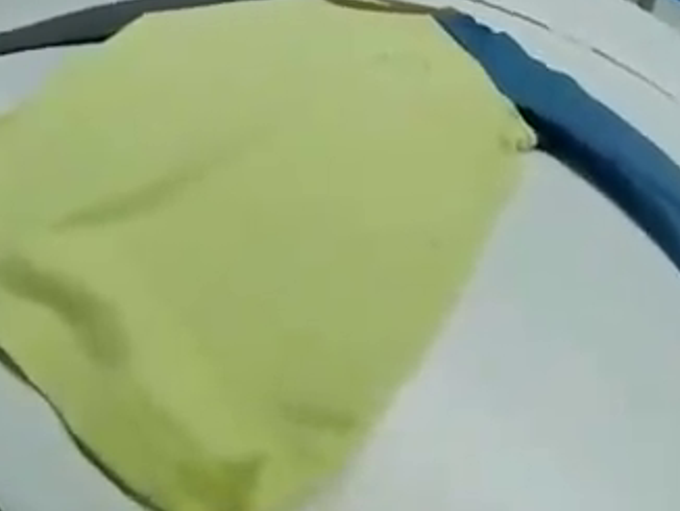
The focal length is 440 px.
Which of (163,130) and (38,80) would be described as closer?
(163,130)

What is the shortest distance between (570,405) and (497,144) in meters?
0.137

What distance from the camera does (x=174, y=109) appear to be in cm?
23.8

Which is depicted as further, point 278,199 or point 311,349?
point 278,199

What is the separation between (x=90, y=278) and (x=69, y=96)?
0.609 ft

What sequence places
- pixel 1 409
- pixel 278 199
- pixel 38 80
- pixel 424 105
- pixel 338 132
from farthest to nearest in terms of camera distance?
1. pixel 38 80
2. pixel 424 105
3. pixel 338 132
4. pixel 278 199
5. pixel 1 409

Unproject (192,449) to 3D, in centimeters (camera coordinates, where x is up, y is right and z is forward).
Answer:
(-5.7, -4.3, 11.7)

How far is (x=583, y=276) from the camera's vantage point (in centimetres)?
17.3

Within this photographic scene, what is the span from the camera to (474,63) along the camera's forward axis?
28.6 cm

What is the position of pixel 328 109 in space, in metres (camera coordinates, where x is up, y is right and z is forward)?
(0.081, -0.003, 0.236)

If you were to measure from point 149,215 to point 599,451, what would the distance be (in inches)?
7.96

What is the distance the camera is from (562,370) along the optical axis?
144 mm

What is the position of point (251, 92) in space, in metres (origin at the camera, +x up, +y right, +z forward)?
(0.099, -0.048, 0.248)

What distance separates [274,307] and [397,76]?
0.609 feet

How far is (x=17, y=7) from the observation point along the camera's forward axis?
548 mm

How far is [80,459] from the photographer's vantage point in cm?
11.2

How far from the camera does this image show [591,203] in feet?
0.675

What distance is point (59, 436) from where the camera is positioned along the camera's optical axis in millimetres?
116

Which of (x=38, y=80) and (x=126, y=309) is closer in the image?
(x=126, y=309)

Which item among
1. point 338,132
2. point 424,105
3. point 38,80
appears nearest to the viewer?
point 338,132

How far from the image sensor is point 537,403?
5.33 inches

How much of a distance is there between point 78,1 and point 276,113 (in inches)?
19.41

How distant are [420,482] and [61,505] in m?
0.114
